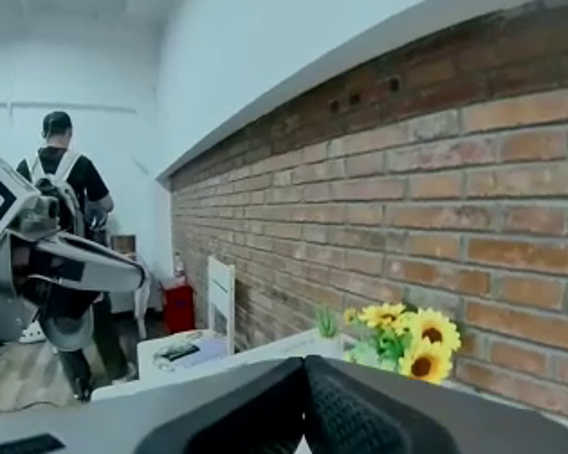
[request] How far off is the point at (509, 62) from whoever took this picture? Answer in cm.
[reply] about 33.3 cm
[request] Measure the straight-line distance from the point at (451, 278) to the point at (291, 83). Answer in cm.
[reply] about 60.9 cm
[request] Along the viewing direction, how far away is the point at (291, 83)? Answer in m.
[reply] about 0.680 m
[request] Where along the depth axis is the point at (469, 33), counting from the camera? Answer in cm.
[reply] about 38.1 cm
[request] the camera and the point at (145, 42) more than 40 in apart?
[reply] yes
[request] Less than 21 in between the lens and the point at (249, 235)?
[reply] no
